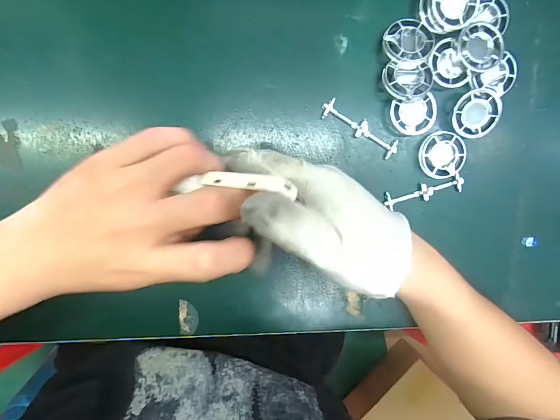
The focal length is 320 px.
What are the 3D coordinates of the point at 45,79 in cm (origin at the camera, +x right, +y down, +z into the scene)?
(-18.1, -10.1, 24.8)

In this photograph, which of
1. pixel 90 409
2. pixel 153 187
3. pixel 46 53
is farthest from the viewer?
pixel 90 409

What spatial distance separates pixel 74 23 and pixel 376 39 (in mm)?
238

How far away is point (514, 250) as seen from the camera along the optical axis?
0.994 feet

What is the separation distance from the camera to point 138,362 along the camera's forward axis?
1.053 ft

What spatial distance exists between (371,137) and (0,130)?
29.0 cm

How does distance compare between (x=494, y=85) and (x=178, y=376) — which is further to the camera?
(x=178, y=376)

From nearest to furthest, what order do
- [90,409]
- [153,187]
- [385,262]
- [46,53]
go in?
[153,187]
[385,262]
[46,53]
[90,409]

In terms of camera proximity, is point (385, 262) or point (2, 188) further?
point (2, 188)

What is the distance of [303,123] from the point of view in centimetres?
26.5

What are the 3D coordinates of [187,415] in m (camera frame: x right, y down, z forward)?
(-0.083, 0.183, 0.288)

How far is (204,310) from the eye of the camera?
11.05 inches

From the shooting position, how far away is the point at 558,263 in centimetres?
30.3

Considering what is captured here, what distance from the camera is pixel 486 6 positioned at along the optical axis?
0.853 feet

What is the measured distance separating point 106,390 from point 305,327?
204mm

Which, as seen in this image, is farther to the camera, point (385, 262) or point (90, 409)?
point (90, 409)

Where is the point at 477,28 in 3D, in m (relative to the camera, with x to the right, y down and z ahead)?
(0.154, -0.142, 0.252)

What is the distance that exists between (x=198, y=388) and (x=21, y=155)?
0.25m

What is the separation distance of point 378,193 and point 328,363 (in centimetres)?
25.5

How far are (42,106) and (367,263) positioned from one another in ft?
0.87

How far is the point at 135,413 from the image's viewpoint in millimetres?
301

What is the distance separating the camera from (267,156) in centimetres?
20.2

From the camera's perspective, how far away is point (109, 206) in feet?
0.55
